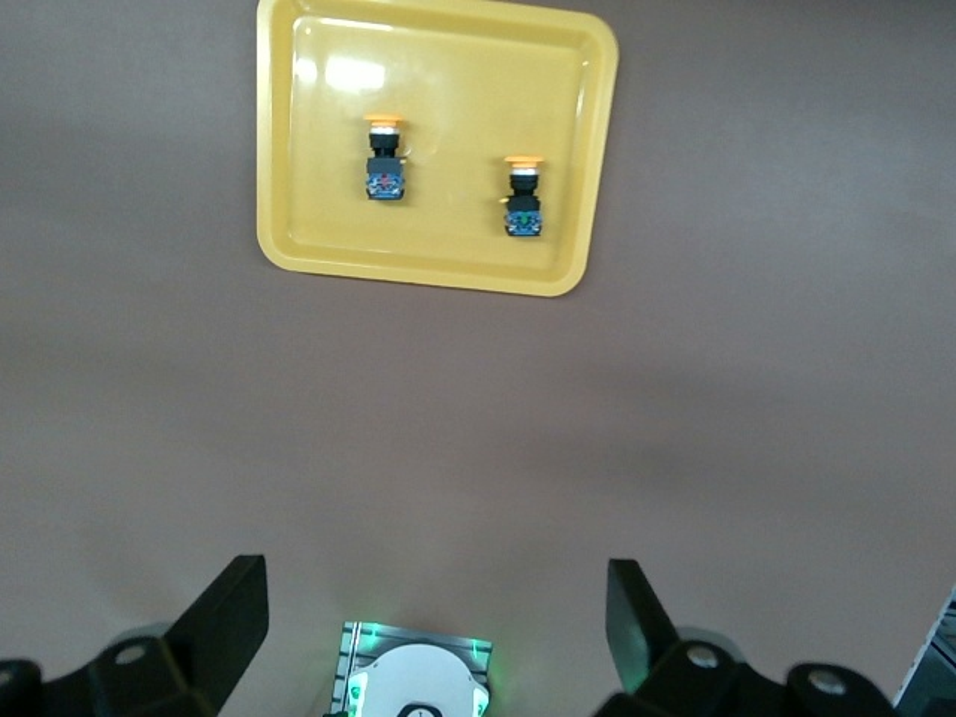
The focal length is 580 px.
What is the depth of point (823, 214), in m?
0.608
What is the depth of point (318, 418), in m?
0.662
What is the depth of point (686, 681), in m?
0.098
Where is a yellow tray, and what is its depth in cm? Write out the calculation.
Pixel: (486, 81)
Opposite edges: (257, 123), (602, 156)
Span in the image = √((602 - 257)² + (156 - 123)²) = 347 px
Actual span ≈ 33.3 cm
Depth = focal length · actual span / span in the image = 580 · 33.3 / 347 = 55.7 cm
